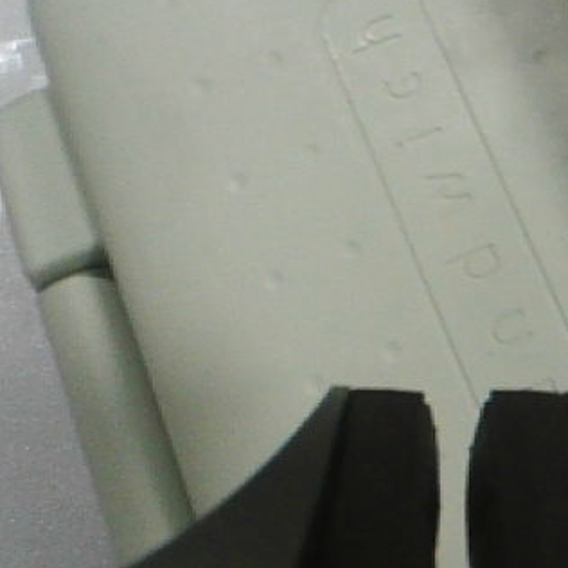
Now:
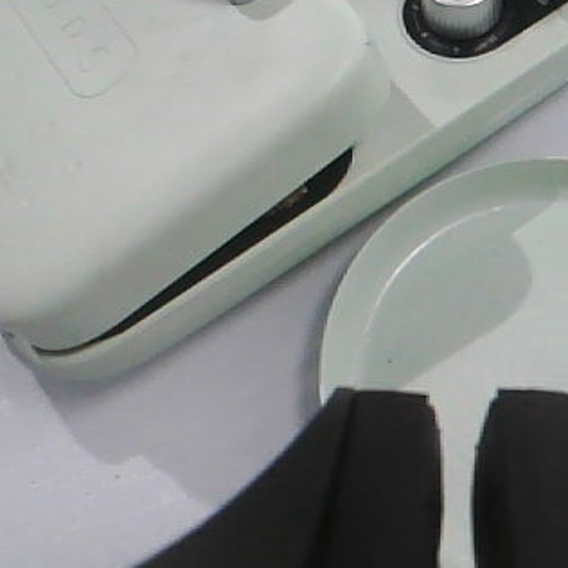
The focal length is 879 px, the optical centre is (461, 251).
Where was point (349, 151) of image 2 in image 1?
out of view
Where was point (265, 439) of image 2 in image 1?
out of view
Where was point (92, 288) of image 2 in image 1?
out of view
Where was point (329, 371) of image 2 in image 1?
out of view
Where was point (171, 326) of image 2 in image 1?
out of view
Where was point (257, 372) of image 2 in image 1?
out of view
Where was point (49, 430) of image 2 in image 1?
out of view
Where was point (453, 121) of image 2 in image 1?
out of view
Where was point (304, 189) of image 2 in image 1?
out of view
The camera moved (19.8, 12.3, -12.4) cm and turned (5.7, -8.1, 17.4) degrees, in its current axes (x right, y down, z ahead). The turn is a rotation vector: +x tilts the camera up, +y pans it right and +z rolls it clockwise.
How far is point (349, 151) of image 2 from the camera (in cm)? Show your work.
Same point in image 1: out of view, so can't triangulate
Depth by eye: about 34.8 cm
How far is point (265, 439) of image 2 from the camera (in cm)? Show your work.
Same point in image 1: out of view, so can't triangulate
Depth by eye: about 36.1 cm
